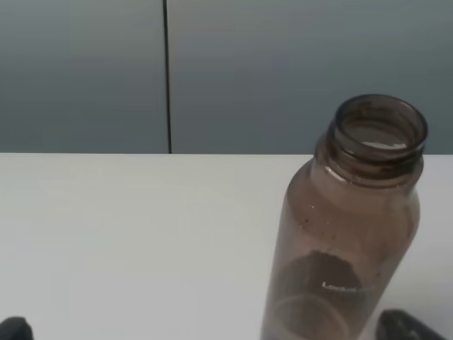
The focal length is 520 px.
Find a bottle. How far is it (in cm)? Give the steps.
Location: (342, 248)
Edges: (282, 207), (396, 268)
Size in the image = √((396 − 282)² + (268 − 207)²) = 129 px
Actual size ≈ 6.3 cm
Depth = focal length × actual size / size in the image = 520 × 6.3 / 129 = 25.4 cm
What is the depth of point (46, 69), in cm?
63.6
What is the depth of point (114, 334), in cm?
39.0
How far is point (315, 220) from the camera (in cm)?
24.9
